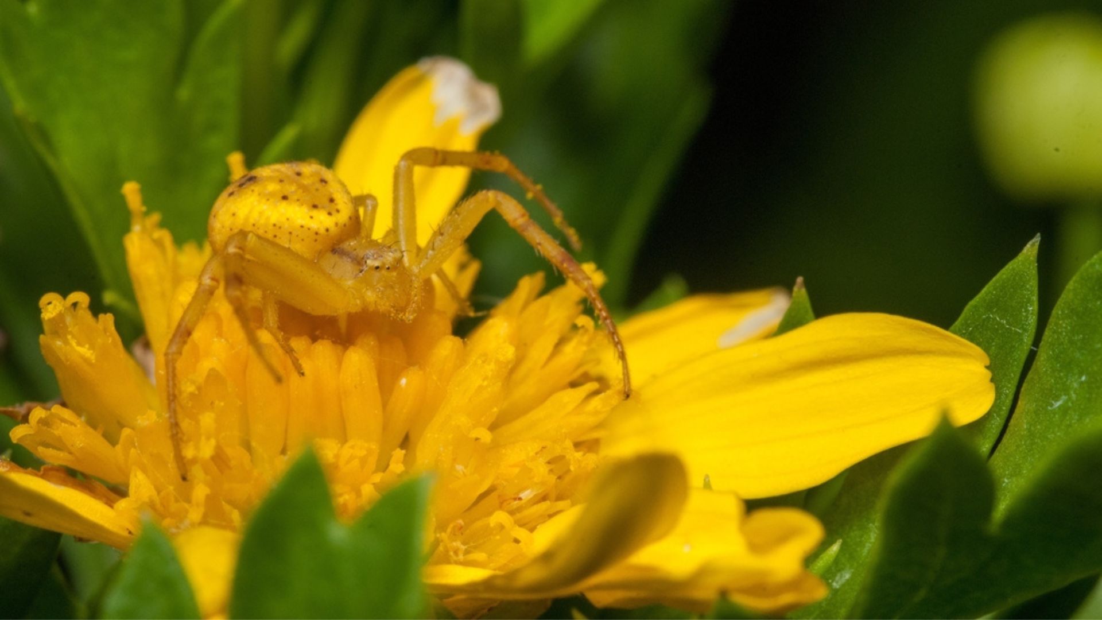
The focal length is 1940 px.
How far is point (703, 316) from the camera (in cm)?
6.8
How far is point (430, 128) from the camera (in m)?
0.07
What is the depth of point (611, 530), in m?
0.05
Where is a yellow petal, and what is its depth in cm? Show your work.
Location: (803, 400)
Edge pixels: (605, 444), (985, 364)
Size in pixels = √((985 - 605)² + (444 - 364)²) = 388 px
Actual size ≈ 1.2 cm
Depth = focal length · actual size / size in pixels = 1940 · 1.2 / 388 = 6.0 cm
